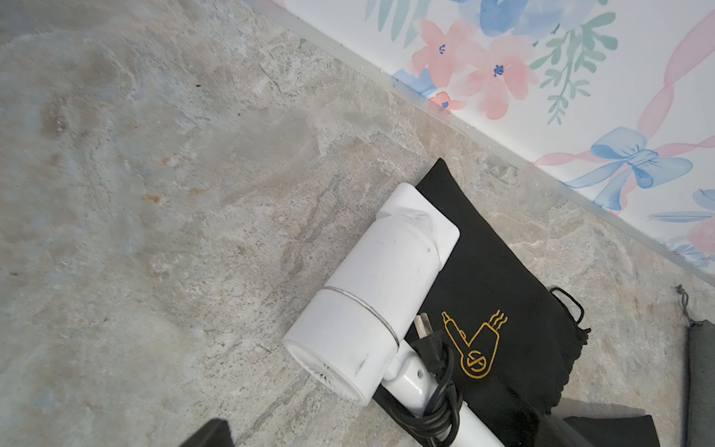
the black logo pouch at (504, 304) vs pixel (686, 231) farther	pixel (686, 231)
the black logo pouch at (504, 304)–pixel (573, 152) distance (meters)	0.249
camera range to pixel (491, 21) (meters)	0.318
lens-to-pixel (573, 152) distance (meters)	0.418
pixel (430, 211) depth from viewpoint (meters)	0.268
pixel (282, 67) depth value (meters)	0.313
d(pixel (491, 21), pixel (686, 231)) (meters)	0.496
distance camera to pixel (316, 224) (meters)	0.271
